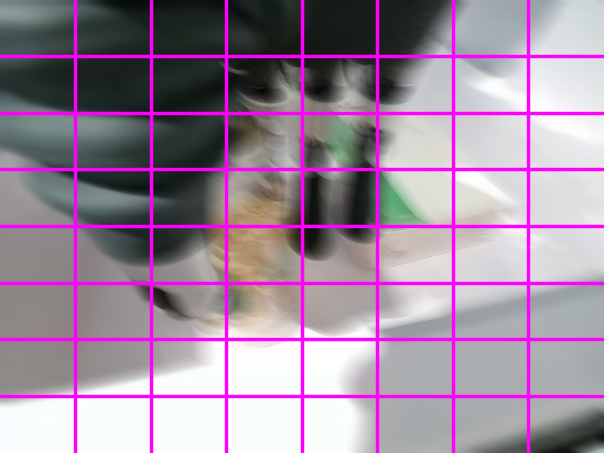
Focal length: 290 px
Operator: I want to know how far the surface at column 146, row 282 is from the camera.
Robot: 69 millimeters or so.
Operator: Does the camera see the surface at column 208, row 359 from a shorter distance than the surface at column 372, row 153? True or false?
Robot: false
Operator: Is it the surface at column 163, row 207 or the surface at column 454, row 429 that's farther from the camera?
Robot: My answer is the surface at column 454, row 429.
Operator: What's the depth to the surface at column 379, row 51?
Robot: That's 78 millimeters.
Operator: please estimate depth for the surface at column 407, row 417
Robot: About 128 millimeters from the camera.
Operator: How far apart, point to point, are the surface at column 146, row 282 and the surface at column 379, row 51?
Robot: My estimate is 84 millimeters.
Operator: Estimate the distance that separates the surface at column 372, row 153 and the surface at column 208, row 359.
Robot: My estimate is 127 millimeters.
